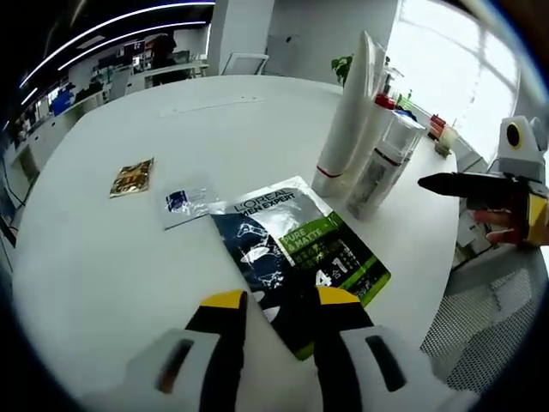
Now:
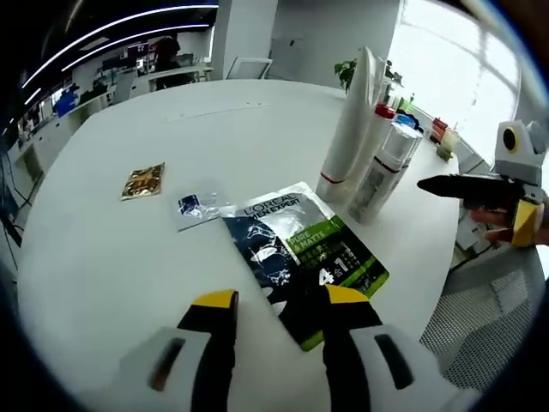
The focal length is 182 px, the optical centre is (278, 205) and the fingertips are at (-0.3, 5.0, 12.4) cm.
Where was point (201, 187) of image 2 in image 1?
[191, 182]
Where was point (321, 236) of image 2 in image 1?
[317, 234]
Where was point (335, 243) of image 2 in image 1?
[333, 241]
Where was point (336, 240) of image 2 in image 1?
[334, 238]
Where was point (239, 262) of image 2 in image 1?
[228, 263]
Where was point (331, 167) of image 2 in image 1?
[328, 160]
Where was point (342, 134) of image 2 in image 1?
[340, 124]
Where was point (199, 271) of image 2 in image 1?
[185, 273]
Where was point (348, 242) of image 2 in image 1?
[347, 240]
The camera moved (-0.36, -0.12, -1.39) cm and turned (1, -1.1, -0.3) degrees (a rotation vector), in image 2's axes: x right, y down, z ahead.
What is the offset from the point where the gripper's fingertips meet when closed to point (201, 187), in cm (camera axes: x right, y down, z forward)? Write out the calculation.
Same point in image 1: (191, 182)
Lens distortion: small
Corrected for the turn = (191, 182) rotated by (-1, 1.1, 0.3) degrees = (196, 185)
Parallax in x = 196 - 201 = -5 px, too small to triangulate
Estimated depth ~ 21.2 cm
Right of the camera ~ -9.6 cm
Down from the camera ~ -2.3 cm
From the fingertips = (right, down, depth) - fingertips = (-9.6, -2.3, 21.2) - (-0.3, 5.0, 12.4) = (-9.3, -7.3, 8.8) cm
Between the fingers? no
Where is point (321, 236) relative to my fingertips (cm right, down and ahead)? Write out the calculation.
Same point in image 1: (317, 234)
Lens distortion: small
Corrected for the turn = (317, 234) rotated by (-1, 1.1, 0.3) degrees = (321, 238)
Parallax in y = 238 - 236 = 2 px, too small to triangulate
Estimated depth ~ 18.2 cm
Right of the camera = (x - centre x) * depth / focal length = (321 - 278) * 18.2 / 182 = 4.3 cm
Down from the camera = (y - centre y) * depth / focal length = (236 - 205) * 18.2 / 182 = 3.1 cm
From the fingertips = (right, down, depth) - fingertips = (4.3, 3.1, 18.2) - (-0.3, 5.0, 12.4) = (4.6, -1.9, 5.8) cm
Between the fingers? no
